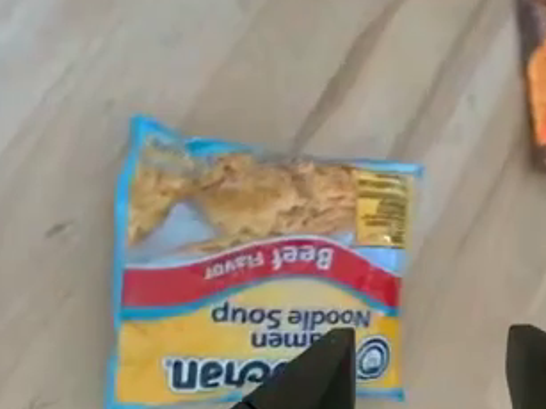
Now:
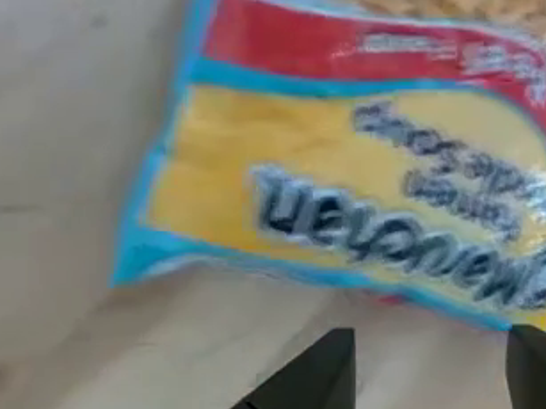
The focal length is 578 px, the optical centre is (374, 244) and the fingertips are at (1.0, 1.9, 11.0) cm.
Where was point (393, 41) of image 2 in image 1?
[223, 266]
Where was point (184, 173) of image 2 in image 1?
[127, 371]
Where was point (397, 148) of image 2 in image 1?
[243, 323]
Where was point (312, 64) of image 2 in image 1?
[180, 295]
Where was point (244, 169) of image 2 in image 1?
[159, 361]
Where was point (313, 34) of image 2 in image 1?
[177, 278]
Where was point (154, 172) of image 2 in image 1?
[114, 373]
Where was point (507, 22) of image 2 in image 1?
[293, 230]
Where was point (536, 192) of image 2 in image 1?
[345, 315]
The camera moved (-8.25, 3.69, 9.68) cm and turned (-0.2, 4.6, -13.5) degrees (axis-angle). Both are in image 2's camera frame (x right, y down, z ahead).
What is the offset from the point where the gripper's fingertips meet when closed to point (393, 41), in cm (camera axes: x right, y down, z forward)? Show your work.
Match in image 1: (223, 266)
Lens distortion: small
With the camera's turn undone = (223, 266) rotated by (0.2, -4.6, 13.5) degrees = (172, 222)
Parallax in x = 172 - 393 = -221 px
Pixels from centre = 172 - 374 = -202 px
Depth = (focal length * move right - pixels from centre * move ahead) / parallax = (578 * (-8.25) - (-202) * 9.68) / (-221) = (-4768.5 - (-1955.36)) / (-221) = -2813.14 / (-221) = 12.7 cm
Right of the camera = (x - centre x) * depth / focal length = (393 - 374) * 12.7 / 578 = 0.4 cm
Down from the camera = (y - centre y) * depth / focal length = (41 - 244) * 12.7 / 578 = -4.5 cm
From the fingertips = (right, down, depth) - fingertips = (0.4, -4.5, 12.7) - (1.0, 1.9, 11.0) = (-0.6, -6.4, 1.7) cm
Is that point where the fingertips would close? no
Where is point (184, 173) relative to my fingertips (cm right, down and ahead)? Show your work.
Match in image 1: (127, 371)
Lens distortion: small
With the camera's turn undone = (127, 371) rotated by (0.2, -4.6, 13.5) degrees = (47, 305)
Parallax in x = 47 - 184 = -137 px
Pixels from centre = 47 - 374 = -327 px
Depth = (focal length * move right - pixels from centre * move ahead) / parallax = (578 * (-8.25) - (-327) * 9.68) / (-137) = (-4768.5 - (-3165.36)) / (-137) = -1603.14 / (-137) = 11.7 cm
Right of the camera = (x - centre x) * depth / focal length = (184 - 374) * 11.7 / 578 = -3.8 cm
Down from the camera = (y - centre y) * depth / focal length = (173 - 244) * 11.7 / 578 = -1.4 cm
From the fingertips = (right, down, depth) - fingertips = (-3.8, -1.4, 11.7) - (1.0, 1.9, 11.0) = (-4.8, -3.3, 0.7) cm
Is that point where the fingertips would close? no
